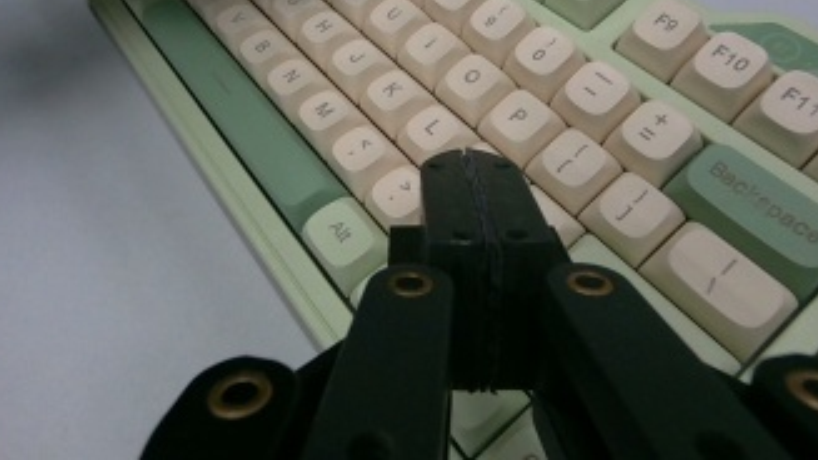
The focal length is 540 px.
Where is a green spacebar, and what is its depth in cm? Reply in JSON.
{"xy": [298, 181], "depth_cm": 15.2}
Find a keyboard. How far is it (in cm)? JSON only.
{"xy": [724, 146], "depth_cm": 12.9}
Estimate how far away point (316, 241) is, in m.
0.140
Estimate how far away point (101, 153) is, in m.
0.206
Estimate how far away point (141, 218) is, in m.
0.185
